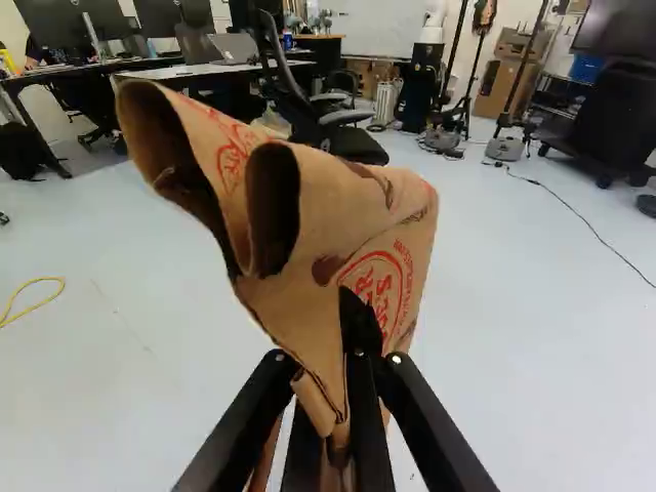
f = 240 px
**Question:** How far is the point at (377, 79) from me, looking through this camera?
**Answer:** 15.0ft

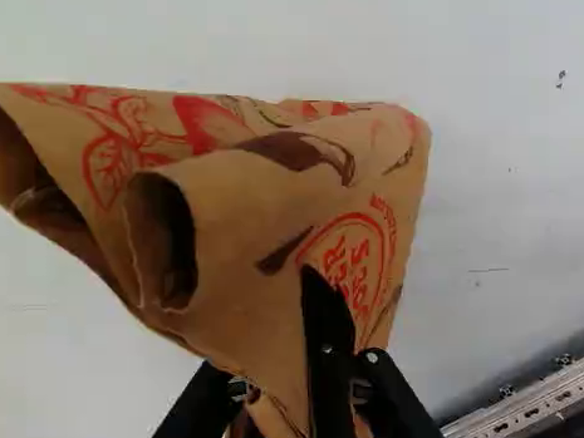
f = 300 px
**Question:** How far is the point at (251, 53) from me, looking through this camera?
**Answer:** 1.2ft

